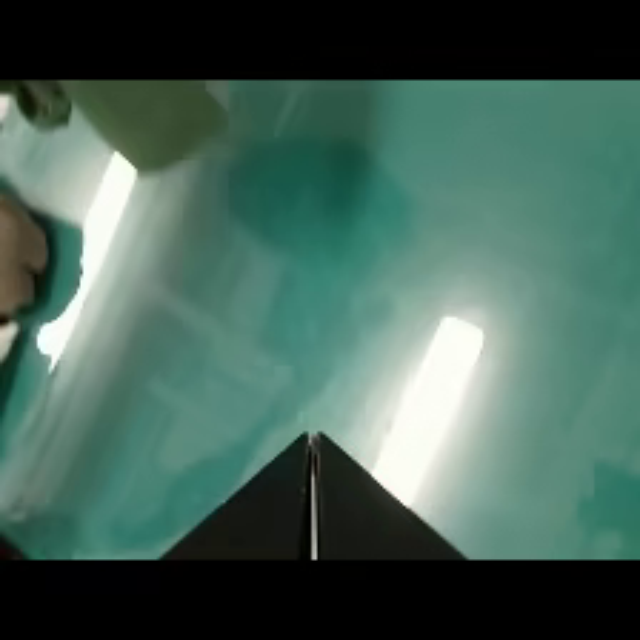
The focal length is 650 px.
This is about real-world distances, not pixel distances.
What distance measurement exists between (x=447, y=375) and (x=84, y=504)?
1.328 ft

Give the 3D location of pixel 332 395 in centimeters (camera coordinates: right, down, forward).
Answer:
(4.8, 3.5, 57.0)

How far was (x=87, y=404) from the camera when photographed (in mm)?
710

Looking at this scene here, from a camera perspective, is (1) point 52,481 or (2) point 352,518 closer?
(2) point 352,518

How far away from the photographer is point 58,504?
71.0 centimetres

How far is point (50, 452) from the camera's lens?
72.7 cm

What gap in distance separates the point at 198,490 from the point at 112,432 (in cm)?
12.5

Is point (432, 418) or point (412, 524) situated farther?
point (432, 418)

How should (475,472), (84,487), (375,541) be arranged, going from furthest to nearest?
(84,487)
(475,472)
(375,541)

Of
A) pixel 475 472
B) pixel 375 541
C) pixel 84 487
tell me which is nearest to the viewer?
pixel 375 541

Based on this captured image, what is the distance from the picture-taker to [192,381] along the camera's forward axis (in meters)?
0.645

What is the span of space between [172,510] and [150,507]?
2.9cm

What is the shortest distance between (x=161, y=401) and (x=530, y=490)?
355 mm

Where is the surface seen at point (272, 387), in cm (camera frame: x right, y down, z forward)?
(-0.5, 2.9, 60.0)

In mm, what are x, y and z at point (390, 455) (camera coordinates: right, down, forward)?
(92, 83, 539)

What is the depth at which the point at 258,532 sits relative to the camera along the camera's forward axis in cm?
11.2

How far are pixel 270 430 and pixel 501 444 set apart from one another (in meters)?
0.202

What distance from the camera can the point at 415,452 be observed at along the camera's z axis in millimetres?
529

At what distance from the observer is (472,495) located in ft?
1.656

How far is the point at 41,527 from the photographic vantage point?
718 millimetres

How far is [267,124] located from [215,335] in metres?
0.214

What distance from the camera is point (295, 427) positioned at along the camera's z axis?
58.4 cm

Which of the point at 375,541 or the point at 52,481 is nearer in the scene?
the point at 375,541
